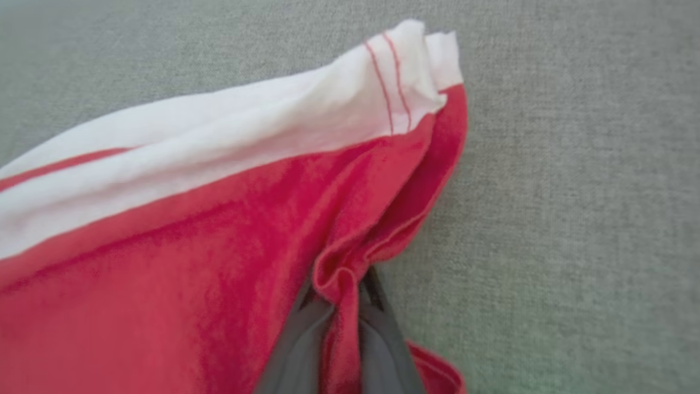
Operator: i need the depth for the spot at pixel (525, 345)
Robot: ~93 millimeters
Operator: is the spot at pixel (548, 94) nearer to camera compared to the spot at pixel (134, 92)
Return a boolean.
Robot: true
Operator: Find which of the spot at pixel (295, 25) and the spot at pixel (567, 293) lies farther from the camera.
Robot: the spot at pixel (295, 25)
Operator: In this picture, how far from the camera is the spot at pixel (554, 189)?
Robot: ~108 millimeters
